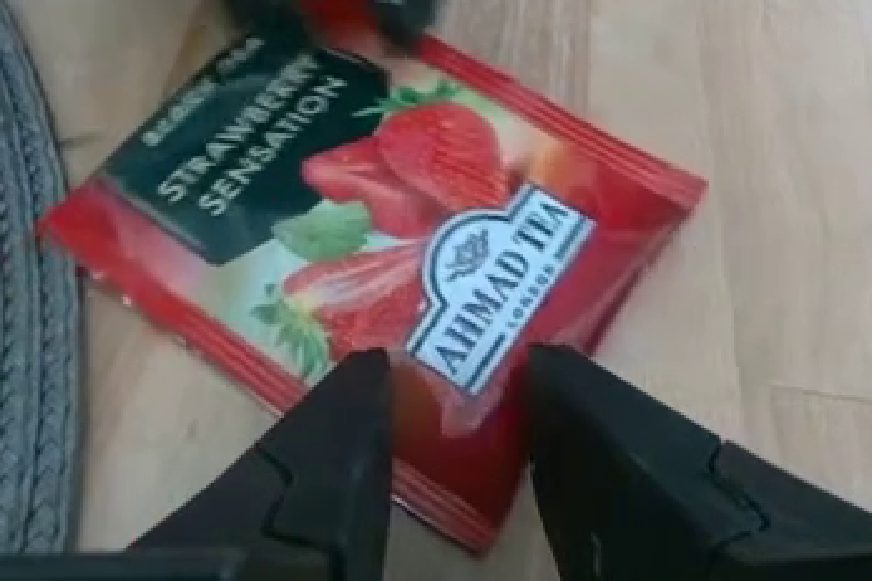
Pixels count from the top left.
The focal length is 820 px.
What's the left-right separation from the fingertips to the red strawberry tea packet at pixel 358,202? 1.3 cm left
In the gripper frame, what's the up/down move from the current aim to the red strawberry tea packet at pixel 358,202? 1.3 cm up
how much do we shift the wrist sideways to center the fingers on the brand label at pixel 498,257 1.0 cm right
Estimate how far from the lens the brand label at pixel 498,257 is. 13.1 cm
